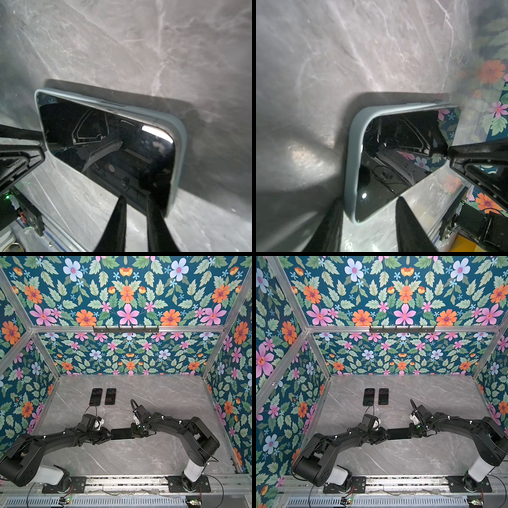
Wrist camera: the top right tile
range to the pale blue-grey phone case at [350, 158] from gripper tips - 33 millimetres
